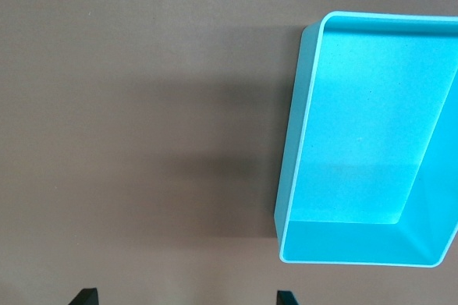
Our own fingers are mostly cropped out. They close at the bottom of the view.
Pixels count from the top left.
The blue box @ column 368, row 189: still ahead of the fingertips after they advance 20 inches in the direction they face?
No
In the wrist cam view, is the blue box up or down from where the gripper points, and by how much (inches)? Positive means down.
-0.8
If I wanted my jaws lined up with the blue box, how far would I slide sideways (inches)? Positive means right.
10.9
